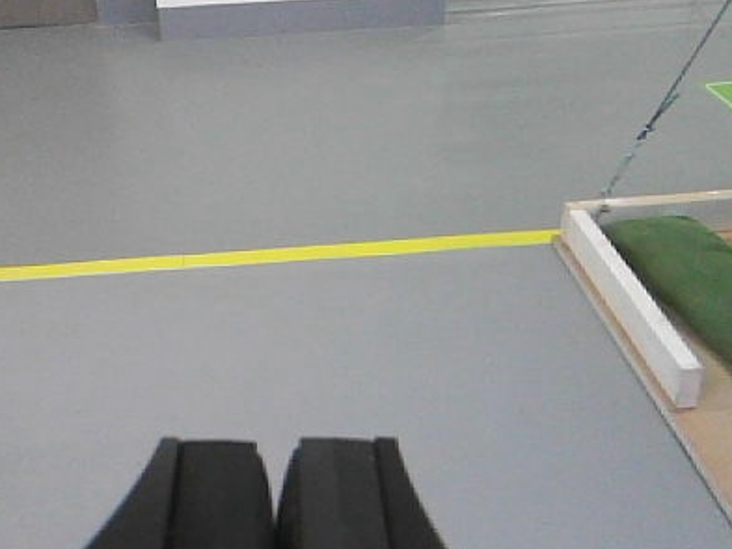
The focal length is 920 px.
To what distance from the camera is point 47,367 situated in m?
1.532

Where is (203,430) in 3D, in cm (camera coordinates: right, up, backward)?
(-24.3, -23.5, -136.5)

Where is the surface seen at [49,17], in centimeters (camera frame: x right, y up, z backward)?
(-109.8, 89.4, -311.1)

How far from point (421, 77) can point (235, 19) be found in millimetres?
710

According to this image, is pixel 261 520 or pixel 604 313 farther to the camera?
pixel 604 313

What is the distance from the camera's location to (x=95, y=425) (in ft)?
4.619

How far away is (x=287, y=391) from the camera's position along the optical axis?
1.476 metres

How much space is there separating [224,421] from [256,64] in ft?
5.299

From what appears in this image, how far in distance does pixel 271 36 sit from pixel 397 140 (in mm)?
894

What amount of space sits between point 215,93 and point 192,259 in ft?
2.946

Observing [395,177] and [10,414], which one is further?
[395,177]

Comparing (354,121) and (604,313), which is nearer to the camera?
(604,313)

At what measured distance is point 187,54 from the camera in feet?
9.357

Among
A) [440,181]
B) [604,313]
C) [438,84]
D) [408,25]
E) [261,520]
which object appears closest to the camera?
[261,520]

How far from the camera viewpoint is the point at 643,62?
2708 millimetres

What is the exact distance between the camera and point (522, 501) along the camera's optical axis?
128.5 cm

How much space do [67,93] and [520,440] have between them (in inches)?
70.91

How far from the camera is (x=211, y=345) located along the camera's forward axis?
1.583m

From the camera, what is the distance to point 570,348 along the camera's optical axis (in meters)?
1.574

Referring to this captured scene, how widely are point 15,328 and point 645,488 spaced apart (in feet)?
3.543

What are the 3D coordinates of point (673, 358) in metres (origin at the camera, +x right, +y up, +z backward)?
(0.450, -0.124, -1.411)

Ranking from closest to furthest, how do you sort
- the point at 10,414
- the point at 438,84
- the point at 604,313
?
the point at 10,414 < the point at 604,313 < the point at 438,84

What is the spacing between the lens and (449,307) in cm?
167.7
